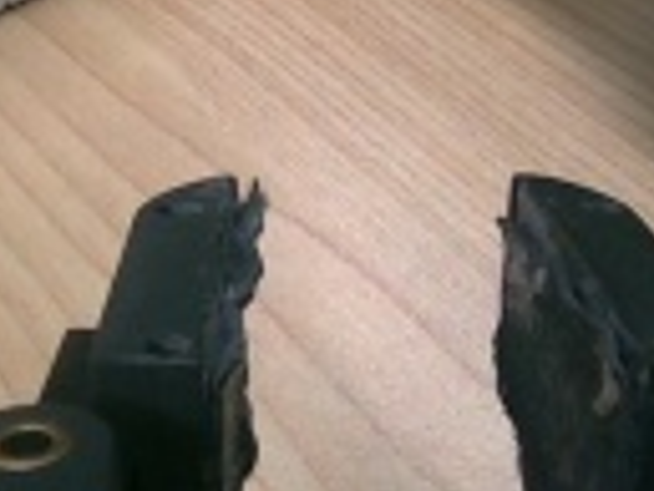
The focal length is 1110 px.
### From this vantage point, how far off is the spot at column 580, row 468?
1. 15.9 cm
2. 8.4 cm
2

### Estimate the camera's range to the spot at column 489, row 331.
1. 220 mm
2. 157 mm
2

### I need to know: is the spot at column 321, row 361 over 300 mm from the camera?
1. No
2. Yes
1

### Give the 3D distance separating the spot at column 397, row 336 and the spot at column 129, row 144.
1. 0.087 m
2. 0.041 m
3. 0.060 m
3

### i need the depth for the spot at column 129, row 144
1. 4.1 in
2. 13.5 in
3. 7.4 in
3

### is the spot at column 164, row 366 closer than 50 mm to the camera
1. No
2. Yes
1

